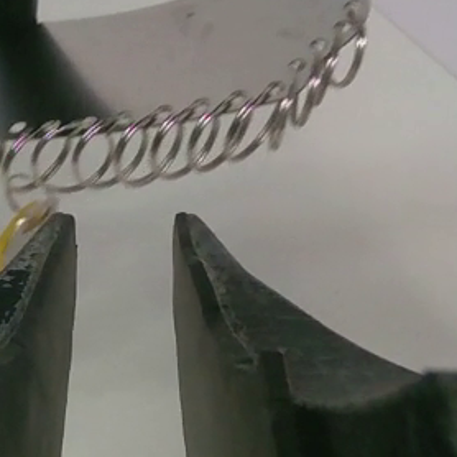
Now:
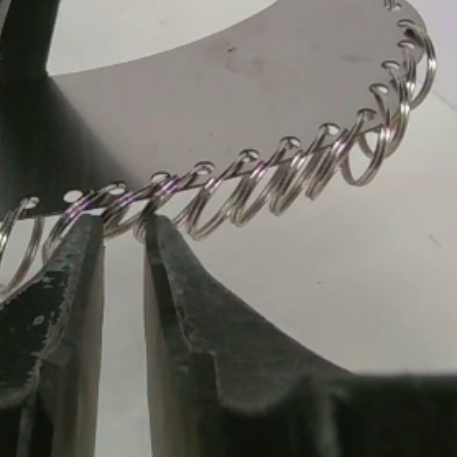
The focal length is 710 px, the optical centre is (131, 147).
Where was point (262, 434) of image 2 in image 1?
on the gripper
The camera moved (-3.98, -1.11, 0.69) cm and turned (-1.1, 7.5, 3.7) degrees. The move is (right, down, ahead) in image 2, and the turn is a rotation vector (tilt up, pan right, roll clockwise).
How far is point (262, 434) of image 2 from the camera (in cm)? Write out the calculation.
Same point in image 1: it moves with the camera, so can't triangulate
Depth ~ 4.1 cm
